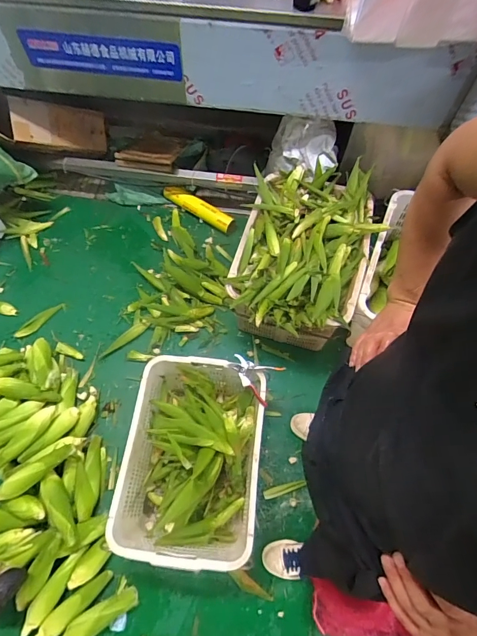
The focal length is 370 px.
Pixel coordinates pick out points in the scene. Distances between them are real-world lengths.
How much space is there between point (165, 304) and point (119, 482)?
792mm

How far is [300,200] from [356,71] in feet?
1.563

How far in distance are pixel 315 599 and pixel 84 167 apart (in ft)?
6.830

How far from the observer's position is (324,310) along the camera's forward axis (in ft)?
4.286

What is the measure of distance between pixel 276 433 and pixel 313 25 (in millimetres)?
1406

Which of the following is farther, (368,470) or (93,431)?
(93,431)

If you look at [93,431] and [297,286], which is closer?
[297,286]

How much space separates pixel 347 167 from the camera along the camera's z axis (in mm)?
1521

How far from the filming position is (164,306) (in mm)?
1641

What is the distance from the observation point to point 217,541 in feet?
4.152

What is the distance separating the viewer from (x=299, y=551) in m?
1.234

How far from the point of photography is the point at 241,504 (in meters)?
1.275

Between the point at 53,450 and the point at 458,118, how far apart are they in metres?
1.862

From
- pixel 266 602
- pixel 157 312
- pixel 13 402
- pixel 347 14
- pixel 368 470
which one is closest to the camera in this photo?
pixel 368 470

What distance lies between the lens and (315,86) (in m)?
1.321

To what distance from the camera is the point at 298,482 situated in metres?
1.383

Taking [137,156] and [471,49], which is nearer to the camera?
[471,49]

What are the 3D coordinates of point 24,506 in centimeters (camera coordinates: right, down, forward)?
(-72.2, 63.6, 125.2)

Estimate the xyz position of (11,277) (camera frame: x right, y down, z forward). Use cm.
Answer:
(-109.8, -19.5, 179.7)

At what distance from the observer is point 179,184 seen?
1.905 meters

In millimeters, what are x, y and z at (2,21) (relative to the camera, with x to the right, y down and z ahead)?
(-857, -1077, 1345)

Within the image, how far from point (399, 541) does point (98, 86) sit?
177.9 cm

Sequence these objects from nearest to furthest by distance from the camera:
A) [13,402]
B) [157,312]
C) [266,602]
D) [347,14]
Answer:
[347,14] < [266,602] < [13,402] < [157,312]
